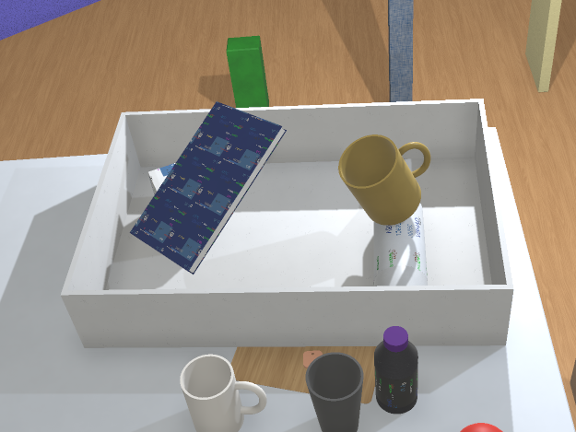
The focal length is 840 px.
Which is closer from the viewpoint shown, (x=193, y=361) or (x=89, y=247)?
(x=193, y=361)

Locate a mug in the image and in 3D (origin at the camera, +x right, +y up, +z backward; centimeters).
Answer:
[373, 167], at (12.7, 7.3, -124.2)

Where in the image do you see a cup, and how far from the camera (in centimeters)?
(335,383), 106.7 centimeters

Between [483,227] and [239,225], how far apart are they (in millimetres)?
389

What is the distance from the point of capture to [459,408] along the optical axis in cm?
108.6

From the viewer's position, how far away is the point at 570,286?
2264 mm

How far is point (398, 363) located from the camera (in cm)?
102.1

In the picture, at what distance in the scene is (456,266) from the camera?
1254 millimetres

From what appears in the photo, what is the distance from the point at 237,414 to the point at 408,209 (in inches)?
14.97

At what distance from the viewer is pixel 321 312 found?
44.25 inches

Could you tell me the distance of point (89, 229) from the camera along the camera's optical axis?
1230mm

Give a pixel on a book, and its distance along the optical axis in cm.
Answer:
[206, 184], 124.4 cm

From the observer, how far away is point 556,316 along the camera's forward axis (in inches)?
86.58

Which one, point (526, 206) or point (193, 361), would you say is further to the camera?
point (526, 206)

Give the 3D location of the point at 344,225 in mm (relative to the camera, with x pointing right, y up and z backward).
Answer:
(90, -15, -1339)

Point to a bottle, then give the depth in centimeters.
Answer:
[396, 371], 102.4 centimeters

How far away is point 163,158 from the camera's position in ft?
4.836

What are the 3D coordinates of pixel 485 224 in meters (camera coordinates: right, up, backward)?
(0.305, -0.013, -1.290)

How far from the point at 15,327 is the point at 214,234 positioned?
0.342m

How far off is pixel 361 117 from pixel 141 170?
404mm
